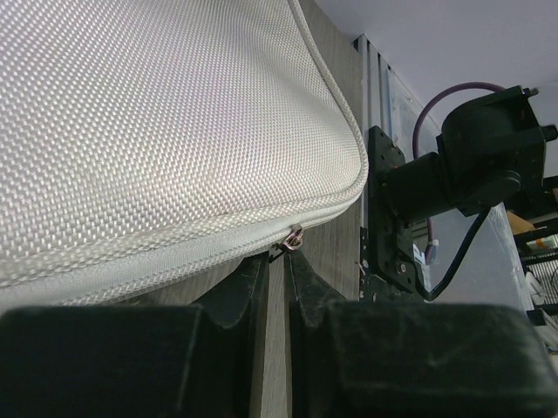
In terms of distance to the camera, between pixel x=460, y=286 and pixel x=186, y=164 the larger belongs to pixel x=460, y=286.
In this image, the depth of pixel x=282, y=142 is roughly 4.9 inches.
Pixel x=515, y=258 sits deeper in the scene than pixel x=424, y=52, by 7.5 inches.
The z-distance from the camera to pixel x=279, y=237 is 4.6 inches.
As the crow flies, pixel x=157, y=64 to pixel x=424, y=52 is 22.7 inches.
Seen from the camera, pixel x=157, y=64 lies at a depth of 4.0 inches.
